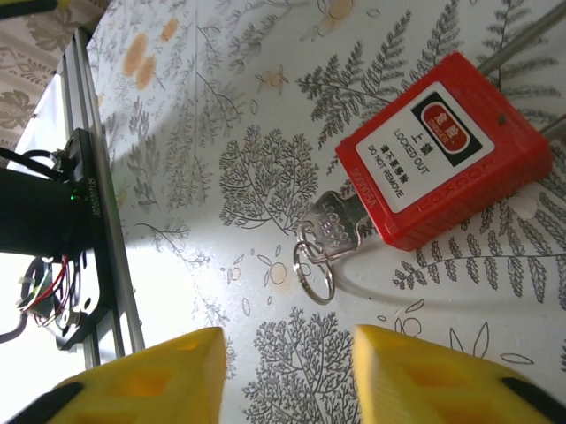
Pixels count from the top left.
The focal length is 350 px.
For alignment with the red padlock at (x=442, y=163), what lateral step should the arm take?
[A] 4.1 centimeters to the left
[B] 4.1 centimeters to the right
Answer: [B] 4.1 centimeters to the right
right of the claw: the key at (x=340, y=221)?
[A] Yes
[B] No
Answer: [A] Yes
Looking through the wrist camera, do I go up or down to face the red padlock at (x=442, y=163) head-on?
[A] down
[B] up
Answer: [B] up
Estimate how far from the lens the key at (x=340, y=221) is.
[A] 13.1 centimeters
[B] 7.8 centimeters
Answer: [A] 13.1 centimeters
